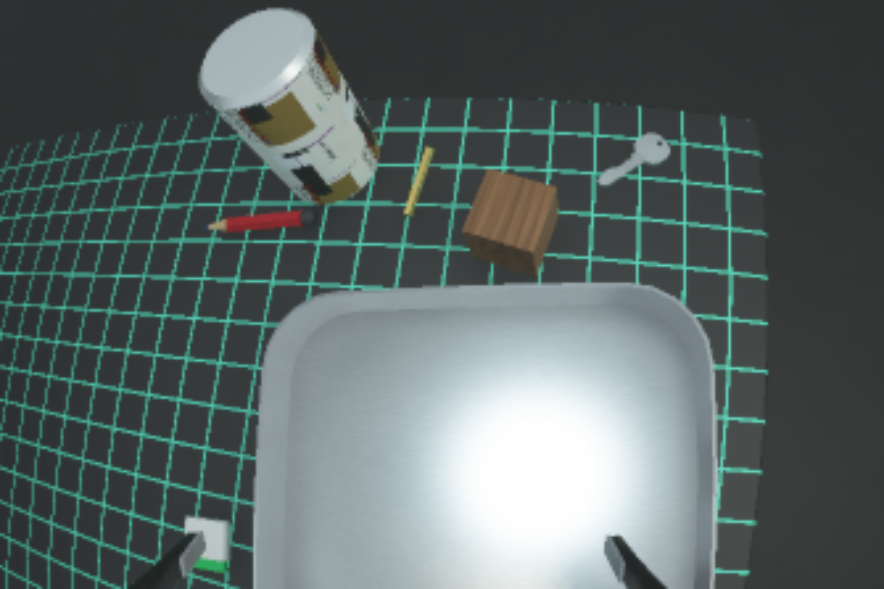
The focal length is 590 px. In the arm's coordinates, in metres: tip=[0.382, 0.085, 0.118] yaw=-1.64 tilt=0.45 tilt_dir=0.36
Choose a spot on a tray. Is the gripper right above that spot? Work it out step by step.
Tray: pixel (484, 484)
Going straight down, the gripper lands at: (482, 510)
Gap right in the picture ≈ 0.001 m
Gap up in the picture ≈ 0.013 m
Picture right, in the arm's axes = (cos(yaw), sin(yaw)) = (cos(-1.64), sin(-1.64)) = (-0.069, -0.998)
Picture up, in the arm's axes = (-sin(yaw), cos(yaw)) = (0.998, -0.069)
Move = gap right · picture right + gap up · picture up = 0.001 · (-0.069, -0.998) + 0.013 · (0.998, -0.069) = (0.013, -0.002) m
New position = tip + move = (0.382, 0.085) + (0.013, -0.002) = (0.395, 0.083) m
Distance to move = √(0.013² + (-0.002)²) = 0.013 m
Lined up (within 0.02 m)? 0.013 < 0.02, so yes
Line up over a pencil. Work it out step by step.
Pencil: pixel (265, 220)
Going straight down, the gripper lands at: (482, 510)
Gap right in the picture ≈ -0.137 m
Gap up in the picture ≈ 0.179 m
Picture right, in the arm's axes = (cos(yaw), sin(yaw)) = (cos(-1.64), sin(-1.64)) = (-0.069, -0.998)
Picture up, in the arm's axes = (-sin(yaw), cos(yaw)) = (0.998, -0.069)
Move = gap right · picture right + gap up · picture up = -0.137 · (-0.069, -0.998) + 0.179 · (0.998, -0.069) = (0.188, 0.124) m
New position = tip + move = (0.382, 0.085) + (0.188, 0.124) = (0.570, 0.209) m
Distance to move = √(0.188² + 0.124²) = 0.225 m
Lined up before moving (within 0.02 m)? 0.225 ≥ 0.02, so no
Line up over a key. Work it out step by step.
Key: pixel (642, 154)
Going straight down, the gripper lands at: (482, 510)
Gap right in the picture ≈ 0.104 m
Gap up in the picture ≈ 0.205 m
Picture right, in the arm's axes = (cos(yaw), sin(yaw)) = (cos(-1.64), sin(-1.64)) = (-0.069, -0.998)
Picture up, in the arm's axes = (-sin(yaw), cos(yaw)) = (0.998, -0.069)
Move = gap right · picture right + gap up · picture up = 0.104 · (-0.069, -0.998) + 0.205 · (0.998, -0.069) = (0.197, -0.118) m
New position = tip + move = (0.382, 0.085) + (0.197, -0.118) = (0.579, -0.033) m
Distance to move = √(0.197² + (-0.118)²) = 0.230 m
Lined up before moving (within 0.02 m)? 0.230 ≥ 0.02, so no
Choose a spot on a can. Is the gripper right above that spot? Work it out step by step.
Can: pixel (291, 104)
Going straight down, the gripper lands at: (482, 510)
Gap right in the picture ≈ -0.076 m
Gap up in the picture ≈ 0.193 m
Picture right, in the arm's axes = (cos(yaw), sin(yaw)) = (cos(-1.64), sin(-1.64)) = (-0.069, -0.998)
Picture up, in the arm's axes = (-sin(yaw), cos(yaw)) = (0.998, -0.069)
Move = gap right · picture right + gap up · picture up = -0.076 · (-0.069, -0.998) + 0.193 · (0.998, -0.069) = (0.198, 0.063) m
New position = tip + move = (0.382, 0.085) + (0.198, 0.063) = (0.580, 0.148) m
Distance to move = √(0.198² + 0.063²) = 0.208 m
Lined up (within 0.02 m)? 0.208 ≥ 0.02, so no
